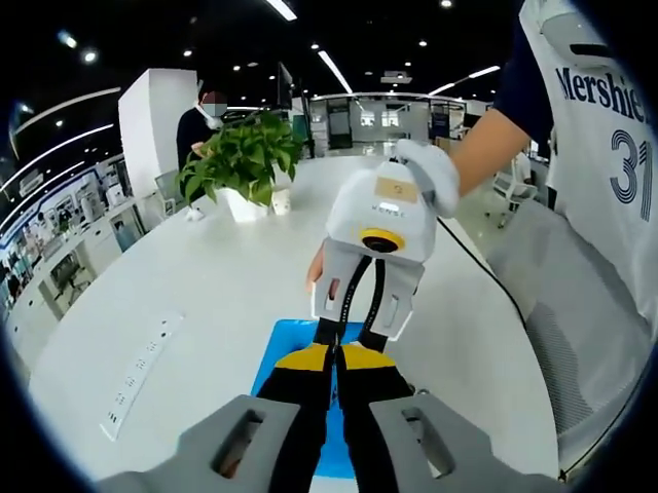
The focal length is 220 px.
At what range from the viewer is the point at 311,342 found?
0.253 m

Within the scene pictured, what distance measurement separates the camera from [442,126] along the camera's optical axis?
4741mm

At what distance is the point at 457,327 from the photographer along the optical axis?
10.22 inches

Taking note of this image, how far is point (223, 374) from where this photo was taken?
22.3 centimetres

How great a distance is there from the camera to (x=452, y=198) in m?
0.118

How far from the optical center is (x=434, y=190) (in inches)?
4.69

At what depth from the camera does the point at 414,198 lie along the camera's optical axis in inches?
4.39

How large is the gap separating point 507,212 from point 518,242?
3.096 meters

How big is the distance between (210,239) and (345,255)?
544mm

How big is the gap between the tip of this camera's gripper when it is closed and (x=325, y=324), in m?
0.049

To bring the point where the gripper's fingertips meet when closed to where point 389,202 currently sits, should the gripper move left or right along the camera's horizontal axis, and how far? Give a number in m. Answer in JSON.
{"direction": "right", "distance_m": 0.026}

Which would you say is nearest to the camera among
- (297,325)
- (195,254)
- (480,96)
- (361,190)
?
(361,190)

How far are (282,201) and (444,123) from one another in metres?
6.123

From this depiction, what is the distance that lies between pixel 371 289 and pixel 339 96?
21.113ft

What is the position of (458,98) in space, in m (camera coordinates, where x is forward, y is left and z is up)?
(4.203, -3.477, 4.177)

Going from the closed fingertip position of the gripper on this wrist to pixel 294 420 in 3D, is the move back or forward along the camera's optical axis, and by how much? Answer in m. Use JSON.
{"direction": "back", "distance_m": 0.069}

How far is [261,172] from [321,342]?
494 mm

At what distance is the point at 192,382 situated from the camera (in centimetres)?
20.5

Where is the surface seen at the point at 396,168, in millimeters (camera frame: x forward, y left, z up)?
(121, -38, 48)

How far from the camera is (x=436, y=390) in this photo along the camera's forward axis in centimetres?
18.8

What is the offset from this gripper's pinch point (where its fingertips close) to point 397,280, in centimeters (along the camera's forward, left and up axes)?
(5.0, -4.7, 3.3)

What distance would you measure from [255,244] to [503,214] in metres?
3.293

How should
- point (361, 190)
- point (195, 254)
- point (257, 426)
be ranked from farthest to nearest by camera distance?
1. point (195, 254)
2. point (361, 190)
3. point (257, 426)

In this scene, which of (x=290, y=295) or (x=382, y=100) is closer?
(x=290, y=295)

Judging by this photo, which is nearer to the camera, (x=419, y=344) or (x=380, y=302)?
(x=380, y=302)

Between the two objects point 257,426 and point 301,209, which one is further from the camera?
point 301,209

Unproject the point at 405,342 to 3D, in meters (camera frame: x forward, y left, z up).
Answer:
(0.255, -0.095, -0.124)
